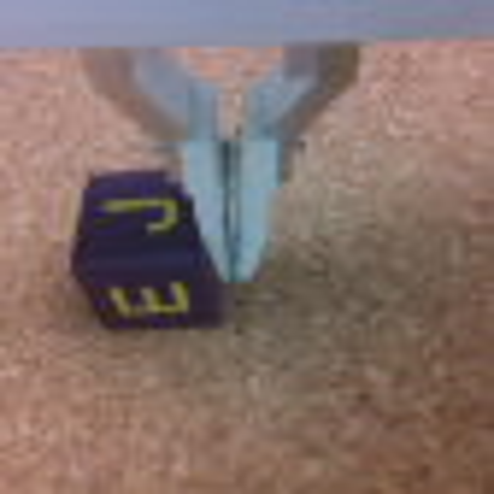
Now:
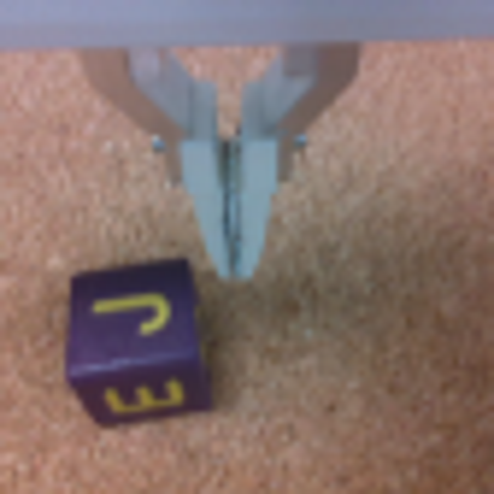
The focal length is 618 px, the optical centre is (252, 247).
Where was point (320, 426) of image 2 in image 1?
out of view
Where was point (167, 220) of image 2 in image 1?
out of view
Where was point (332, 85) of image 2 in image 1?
moved
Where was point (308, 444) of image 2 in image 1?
out of view
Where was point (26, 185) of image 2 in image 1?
out of view
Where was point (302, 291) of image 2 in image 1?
out of view
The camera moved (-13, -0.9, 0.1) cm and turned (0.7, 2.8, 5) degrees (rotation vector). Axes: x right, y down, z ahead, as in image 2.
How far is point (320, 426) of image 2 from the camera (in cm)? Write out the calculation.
Match in image 1: out of view, so can't triangulate
Depth ≈ 18.6 cm
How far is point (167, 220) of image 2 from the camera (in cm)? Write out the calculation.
Match in image 1: out of view, so can't triangulate
Depth ≈ 23.6 cm
